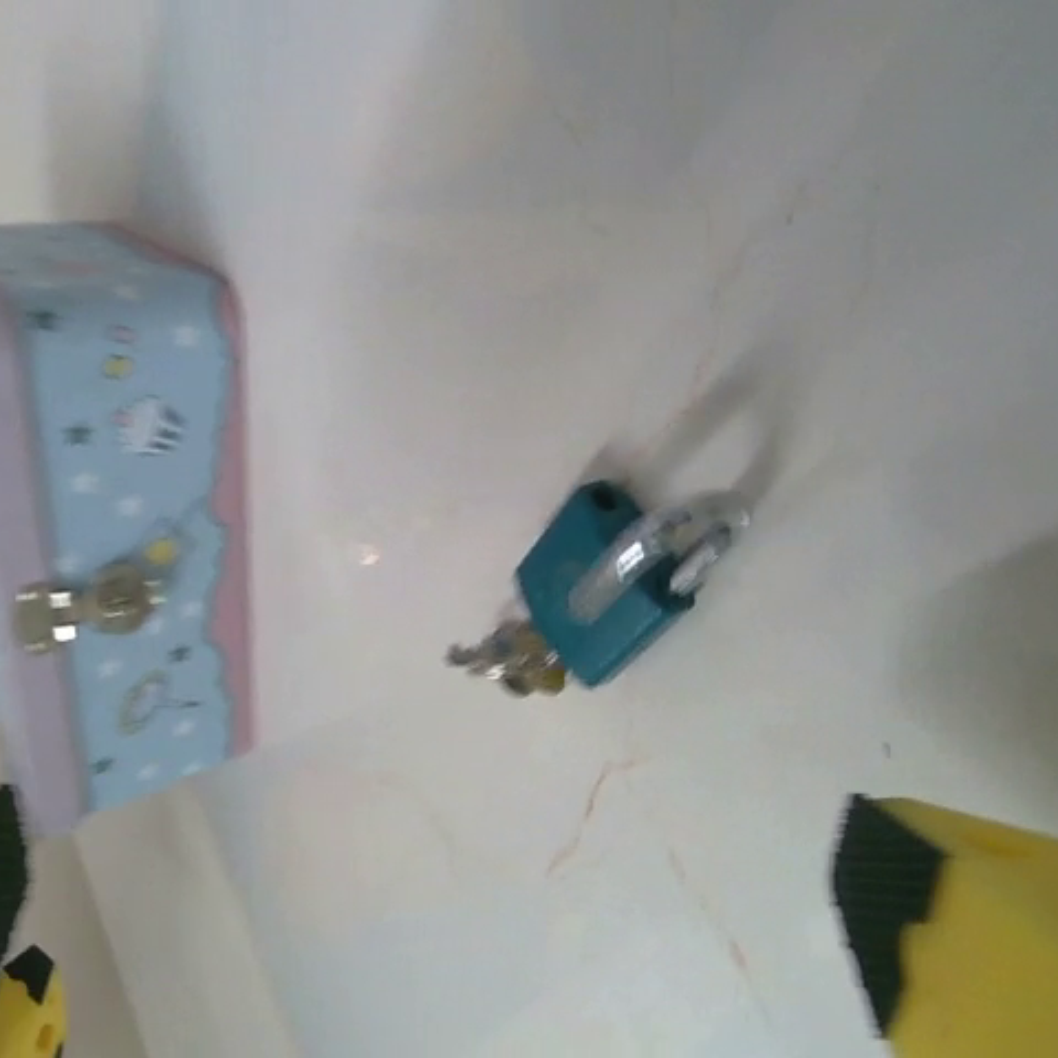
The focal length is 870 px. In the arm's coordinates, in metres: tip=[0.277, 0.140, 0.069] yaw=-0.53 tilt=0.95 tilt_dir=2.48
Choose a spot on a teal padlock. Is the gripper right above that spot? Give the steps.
Teal padlock: at (600, 598)
Going straight down, the gripper lands at: (752, 682)
Gap right in the image ≈ -0.017 m
Gap up in the image ≈ 0.011 m
Image right, in the arm's axes = (cos(yaw), sin(yaw)) = (cos(-0.53), sin(-0.53)) = (0.863, -0.506)
Image up, in the arm's axes = (-sin(yaw), cos(yaw)) = (0.506, 0.863)
Move = gap right × image right + gap up × image up = -0.017 × (0.863, -0.506) + 0.011 × (0.506, 0.863) = (-0.009, 0.018) m
Target = tip + move = (0.277, 0.140) + (-0.009, 0.018) = (0.268, 0.158) m
Length of the move = √((-0.009)² + 0.018²) = 0.02012 m
Lined up (within 0.02 m)? 0.02012 ≥ 0.02, so no
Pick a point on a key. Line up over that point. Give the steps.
Key: at (505, 653)
Going straight down, the gripper lands at: (752, 682)
Gap right in the image ≈ -0.053 m
Gap up in the image ≈ -0.018 m (as if seen from straight overhead; perspective puts the point's pixel above the landing spot)
Image right, in the arm's axes = (cos(yaw), sin(yaw)) = (cos(-0.53), sin(-0.53)) = (0.863, -0.506)
Image up, in the arm's axes = (-sin(yaw), cos(yaw)) = (0.506, 0.863)
Move = gap right × image right + gap up × image up = -0.053 × (0.863, -0.506) + (-0.018) × (0.506, 0.863) = (-0.055, 0.011) m
Target = tip + move = (0.277, 0.140) + (-0.055, 0.011) = (0.222, 0.151) m
Length of the move = √((-0.055)² + 0.011²) = 0.056 m
Lined up already (within 0.02 m)? 0.056 ≥ 0.02, so no
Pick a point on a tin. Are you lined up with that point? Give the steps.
Tin: at (111, 519)
Going straight down, the gripper lands at: (752, 682)
Gap right in the image ≈ -0.174 m
Gap up in the image ≈ -0.017 m (as if seen from straight overhead; perspective puts the point's pixel above the landing spot)
Image right, in the arm's axes = (cos(yaw), sin(yaw)) = (cos(-0.53), sin(-0.53)) = (0.863, -0.506)
Image up, in the arm's axes = (-sin(yaw), cos(yaw)) = (0.506, 0.863)
Move = gap right × image right + gap up × image up = -0.174 × (0.863, -0.506) + (-0.017) × (0.506, 0.863) = (-0.159, 0.073) m
Target = tip + move = (0.277, 0.140) + (-0.159, 0.073) = (0.118, 0.213) m
Length of the move = √((-0.159)² + 0.073²) = 0.175 m
Lined up (within 0.02 m)? 0.175 ≥ 0.02, so no
